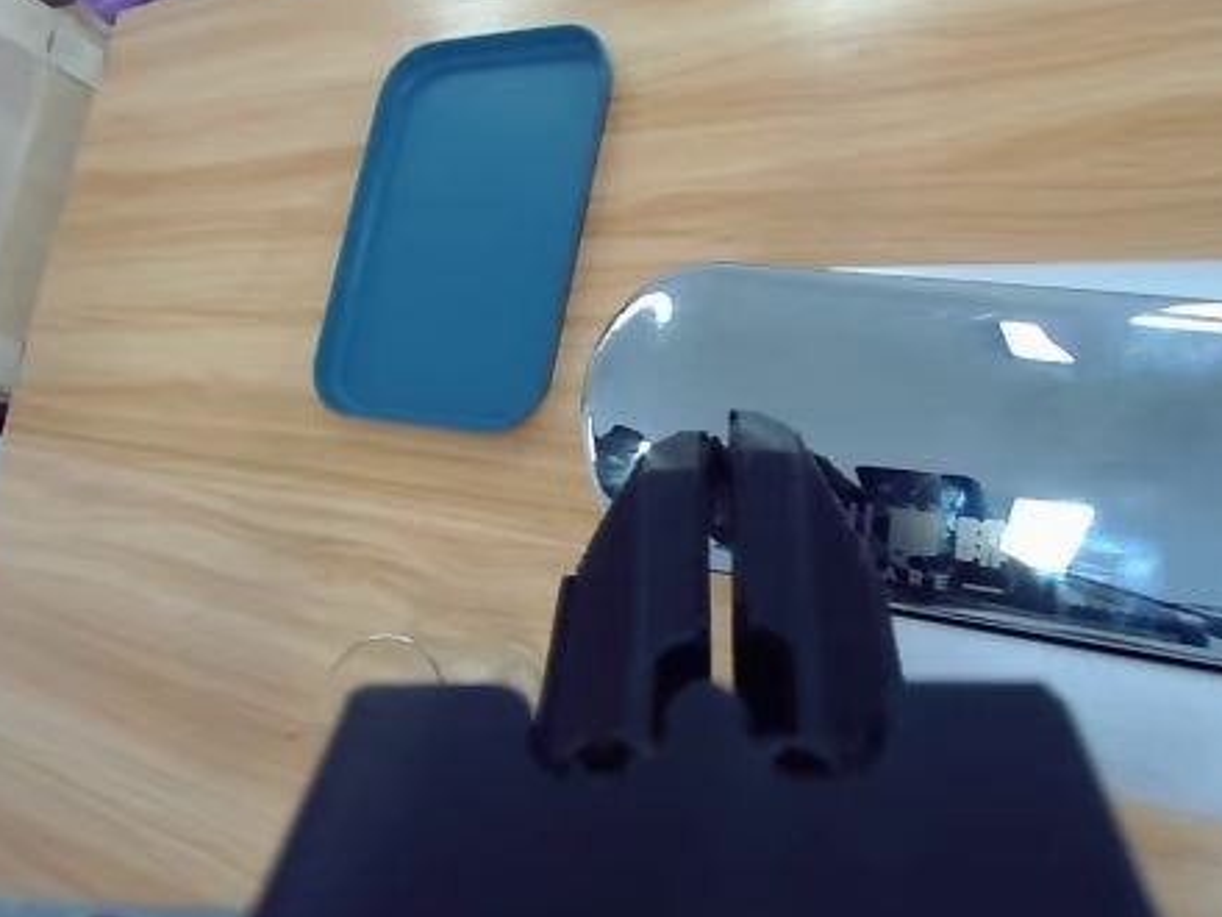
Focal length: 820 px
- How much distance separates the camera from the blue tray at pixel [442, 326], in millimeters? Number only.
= 477
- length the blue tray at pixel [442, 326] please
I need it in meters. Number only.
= 0.240
